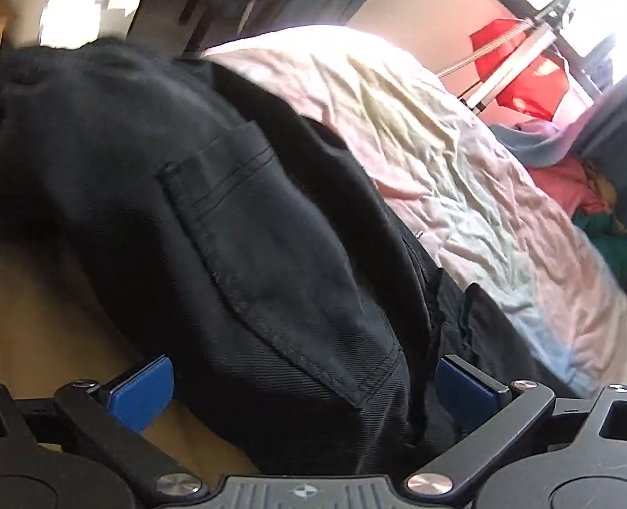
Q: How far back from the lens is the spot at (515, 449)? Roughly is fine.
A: It's roughly 7 cm from the lens.
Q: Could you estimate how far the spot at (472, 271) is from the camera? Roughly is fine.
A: The camera is 49 cm from the spot at (472, 271).
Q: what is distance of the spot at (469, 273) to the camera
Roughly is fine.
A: Roughly 48 cm from the viewpoint.
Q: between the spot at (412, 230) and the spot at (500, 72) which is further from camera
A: The spot at (500, 72) is the more distant one.
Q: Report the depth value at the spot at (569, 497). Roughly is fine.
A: Looks like 5 cm.
